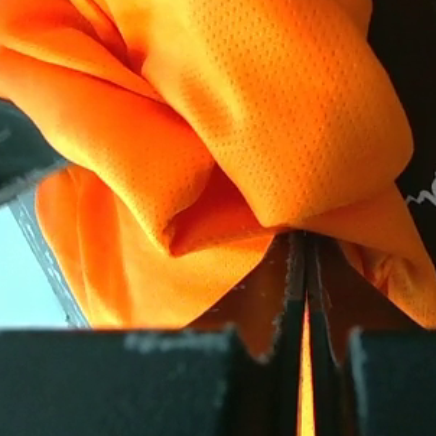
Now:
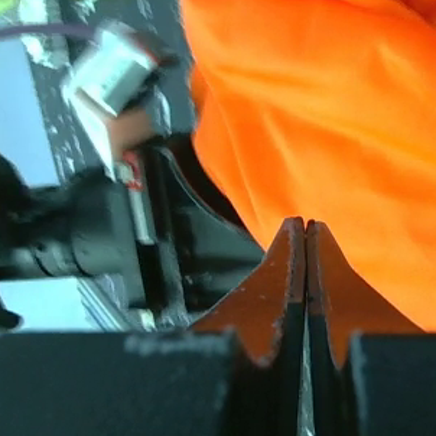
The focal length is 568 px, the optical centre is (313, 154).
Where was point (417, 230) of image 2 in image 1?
hidden
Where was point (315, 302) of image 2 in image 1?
on the gripper
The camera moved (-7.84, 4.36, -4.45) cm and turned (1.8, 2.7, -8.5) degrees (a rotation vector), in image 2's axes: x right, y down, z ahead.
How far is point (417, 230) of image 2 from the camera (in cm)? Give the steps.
Match in image 1: hidden, so can't triangulate
Depth by eye ≈ 21.5 cm
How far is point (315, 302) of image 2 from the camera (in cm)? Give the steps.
Match in image 1: it moves with the camera, so can't triangulate
Depth by eye ≈ 8.9 cm
